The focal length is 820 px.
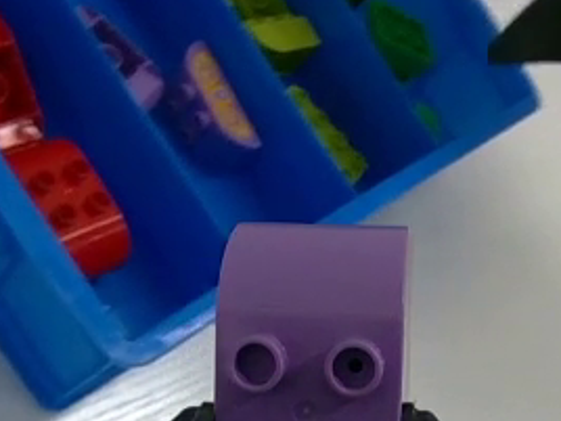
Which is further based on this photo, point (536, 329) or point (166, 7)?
point (536, 329)

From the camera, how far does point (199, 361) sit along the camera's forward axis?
39.2cm

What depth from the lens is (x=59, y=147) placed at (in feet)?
1.16

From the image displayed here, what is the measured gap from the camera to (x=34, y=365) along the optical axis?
1.084 feet

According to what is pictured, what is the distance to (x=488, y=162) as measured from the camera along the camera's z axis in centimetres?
59.8

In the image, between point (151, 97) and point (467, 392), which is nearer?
point (151, 97)

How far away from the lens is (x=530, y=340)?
0.54 meters

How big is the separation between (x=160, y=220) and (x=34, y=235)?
0.10m

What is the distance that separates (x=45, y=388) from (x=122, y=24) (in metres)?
0.20

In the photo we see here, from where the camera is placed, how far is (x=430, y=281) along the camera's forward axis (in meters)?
0.51

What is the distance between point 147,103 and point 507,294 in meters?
0.27

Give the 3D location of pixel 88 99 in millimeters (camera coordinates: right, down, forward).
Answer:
(-83, -47, 377)

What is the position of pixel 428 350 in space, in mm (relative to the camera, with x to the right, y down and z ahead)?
(88, 84, 480)

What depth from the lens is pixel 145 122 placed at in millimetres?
361

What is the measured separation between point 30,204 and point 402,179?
0.18m

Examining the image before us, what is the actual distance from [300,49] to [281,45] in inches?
0.51

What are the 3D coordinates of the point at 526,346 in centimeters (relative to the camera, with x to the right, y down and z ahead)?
(16.5, 9.1, 53.5)

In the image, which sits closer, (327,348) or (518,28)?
(327,348)

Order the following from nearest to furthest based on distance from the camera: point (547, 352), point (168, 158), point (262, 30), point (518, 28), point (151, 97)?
point (168, 158), point (518, 28), point (151, 97), point (262, 30), point (547, 352)

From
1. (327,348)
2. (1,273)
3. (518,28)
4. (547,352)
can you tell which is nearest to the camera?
(327,348)

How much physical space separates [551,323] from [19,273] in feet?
1.27

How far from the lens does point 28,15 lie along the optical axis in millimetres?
381

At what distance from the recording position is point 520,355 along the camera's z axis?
0.53m
